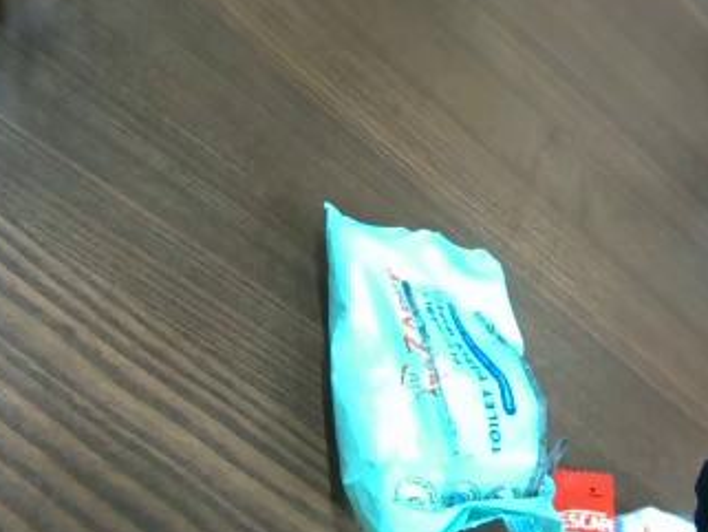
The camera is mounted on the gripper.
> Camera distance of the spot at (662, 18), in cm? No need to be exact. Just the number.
52
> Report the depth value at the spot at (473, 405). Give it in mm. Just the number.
214
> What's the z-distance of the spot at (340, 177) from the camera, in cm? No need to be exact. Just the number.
28
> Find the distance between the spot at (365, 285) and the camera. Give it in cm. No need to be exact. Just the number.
23
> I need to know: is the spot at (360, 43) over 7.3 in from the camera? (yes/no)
yes
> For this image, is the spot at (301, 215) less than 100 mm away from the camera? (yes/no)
no
